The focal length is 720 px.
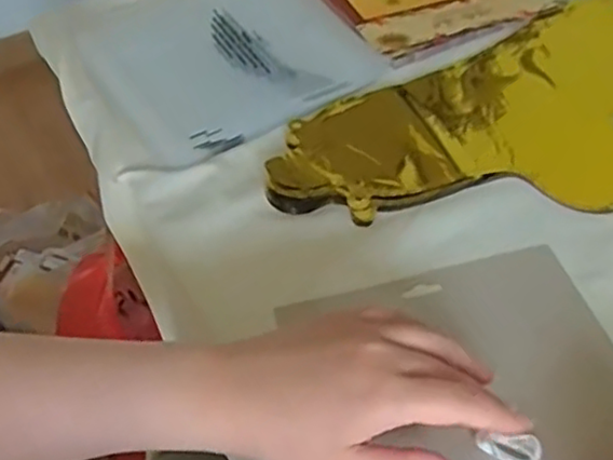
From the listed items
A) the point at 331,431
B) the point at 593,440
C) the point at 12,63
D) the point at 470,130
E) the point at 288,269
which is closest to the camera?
the point at 331,431

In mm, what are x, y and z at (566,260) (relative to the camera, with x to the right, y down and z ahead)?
(171, 21, 481)

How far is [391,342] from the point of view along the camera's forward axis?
36.3cm

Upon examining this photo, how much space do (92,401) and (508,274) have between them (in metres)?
0.275

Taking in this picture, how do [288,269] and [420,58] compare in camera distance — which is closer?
[288,269]

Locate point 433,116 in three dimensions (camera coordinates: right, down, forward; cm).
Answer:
(10.0, -9.0, 57.4)

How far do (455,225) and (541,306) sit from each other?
0.263 ft

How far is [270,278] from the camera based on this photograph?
1.563 feet

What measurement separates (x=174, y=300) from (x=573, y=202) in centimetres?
28.7

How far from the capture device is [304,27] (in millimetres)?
657

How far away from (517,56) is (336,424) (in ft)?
1.331

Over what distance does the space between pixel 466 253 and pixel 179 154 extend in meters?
0.226

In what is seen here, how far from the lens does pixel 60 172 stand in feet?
6.414

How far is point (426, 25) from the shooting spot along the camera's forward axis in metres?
0.651

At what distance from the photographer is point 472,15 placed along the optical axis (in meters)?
0.659

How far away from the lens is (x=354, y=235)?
500 mm

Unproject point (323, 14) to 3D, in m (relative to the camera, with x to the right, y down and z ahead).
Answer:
(0.015, -0.199, 0.671)

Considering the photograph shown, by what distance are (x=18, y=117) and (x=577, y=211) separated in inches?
66.98

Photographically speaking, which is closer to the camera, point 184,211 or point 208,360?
point 208,360

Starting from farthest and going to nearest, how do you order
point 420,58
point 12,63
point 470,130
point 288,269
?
point 12,63, point 420,58, point 470,130, point 288,269

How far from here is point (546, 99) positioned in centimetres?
58.8

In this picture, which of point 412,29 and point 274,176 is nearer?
point 274,176

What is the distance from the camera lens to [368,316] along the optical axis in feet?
1.252
